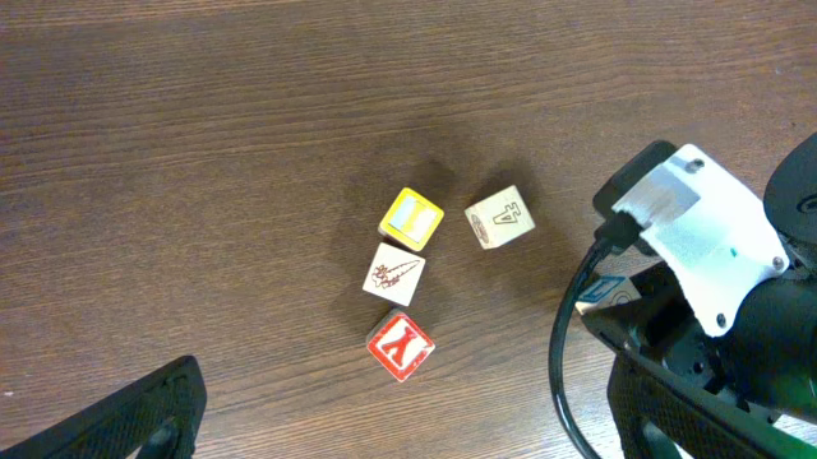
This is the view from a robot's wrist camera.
(1) How far must I push the gripper forward so the fingertips line up with the red-bordered cube at (x=401, y=346)?
Solution: 11.9 cm
(2) Along the gripper's pointing direction, would the plain pale cube at (x=501, y=221) lie beyond a 30 cm advance?
Solution: no
(3) Check whether the plain pale cube at (x=501, y=221) lies right of the TCP.
Solution: yes
